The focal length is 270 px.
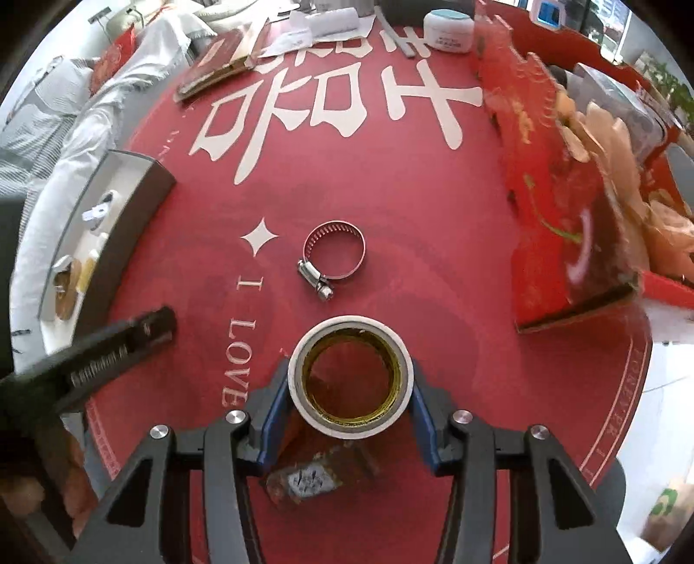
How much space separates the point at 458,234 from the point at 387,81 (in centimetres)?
16.9

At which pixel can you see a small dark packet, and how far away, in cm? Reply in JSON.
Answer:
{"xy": [312, 477], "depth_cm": 11.3}

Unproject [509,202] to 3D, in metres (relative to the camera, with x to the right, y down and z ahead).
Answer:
(0.101, -0.059, 0.140)

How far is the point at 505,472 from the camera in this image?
105 millimetres

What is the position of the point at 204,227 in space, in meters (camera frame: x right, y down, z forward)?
(-0.109, -0.052, 0.174)

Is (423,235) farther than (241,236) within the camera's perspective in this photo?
No

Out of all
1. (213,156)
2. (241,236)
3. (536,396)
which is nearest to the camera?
(536,396)

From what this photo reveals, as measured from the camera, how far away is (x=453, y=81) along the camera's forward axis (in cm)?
17.5

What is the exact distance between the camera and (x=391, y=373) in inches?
4.64

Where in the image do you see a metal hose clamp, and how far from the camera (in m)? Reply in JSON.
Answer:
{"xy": [332, 256], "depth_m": 0.150}

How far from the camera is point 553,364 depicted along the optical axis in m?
0.114

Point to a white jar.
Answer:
(449, 26)

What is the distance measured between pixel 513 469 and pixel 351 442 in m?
0.079

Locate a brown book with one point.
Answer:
(216,65)

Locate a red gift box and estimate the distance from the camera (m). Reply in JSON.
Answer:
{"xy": [564, 208], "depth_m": 0.074}

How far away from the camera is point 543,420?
10.8cm

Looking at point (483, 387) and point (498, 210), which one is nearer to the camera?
point (483, 387)

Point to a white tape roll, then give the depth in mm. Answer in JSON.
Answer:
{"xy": [350, 378], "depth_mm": 133}

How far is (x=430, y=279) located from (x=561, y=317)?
72 millimetres

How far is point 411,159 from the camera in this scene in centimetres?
15.8

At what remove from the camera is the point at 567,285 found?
0.074m

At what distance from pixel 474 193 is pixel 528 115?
0.209 ft

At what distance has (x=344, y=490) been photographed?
0.118m
